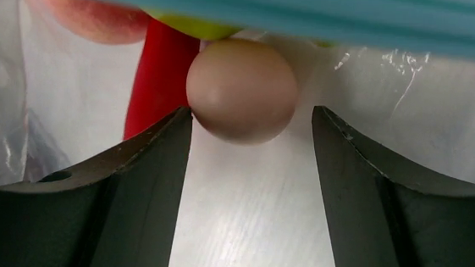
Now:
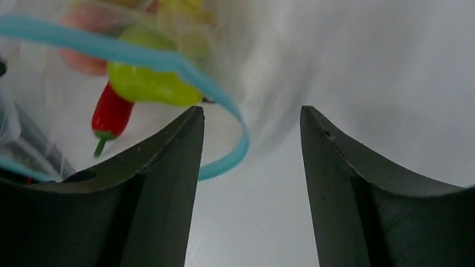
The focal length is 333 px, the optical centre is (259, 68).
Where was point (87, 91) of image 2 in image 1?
[111, 101]
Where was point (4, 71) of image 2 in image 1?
moved
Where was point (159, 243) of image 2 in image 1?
on the gripper
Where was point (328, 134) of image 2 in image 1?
on the gripper
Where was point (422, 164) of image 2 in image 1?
out of view
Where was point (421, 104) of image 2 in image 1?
out of view
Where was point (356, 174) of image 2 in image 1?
on the gripper
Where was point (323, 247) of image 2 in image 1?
on the gripper
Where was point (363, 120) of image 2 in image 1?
out of view
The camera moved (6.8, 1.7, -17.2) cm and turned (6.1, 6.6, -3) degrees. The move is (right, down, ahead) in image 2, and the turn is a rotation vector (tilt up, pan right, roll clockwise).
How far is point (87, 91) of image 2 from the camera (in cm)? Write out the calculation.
Same point in image 1: (111, 101)
Lens distortion: small
With the camera's turn undone = (111, 101) rotated by (-6.1, -6.6, 3) degrees = (57, 131)
Shift in y = 131 - 91 = 40 px
Pixels from centre = 131 - 68 = 63 px
Depth = (focal length * move down - pixels from centre * move ahead) / shift = (333 * 1.7 - 63 * (-17.2)) / 40 = (566.1 - (-1083.6)) / 40 = 1649.7 / 40 = 41.2 cm
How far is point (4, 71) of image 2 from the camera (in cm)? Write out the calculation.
Same point in image 1: it moved, so can't triangulate
Depth by eye ~ 16.6 cm
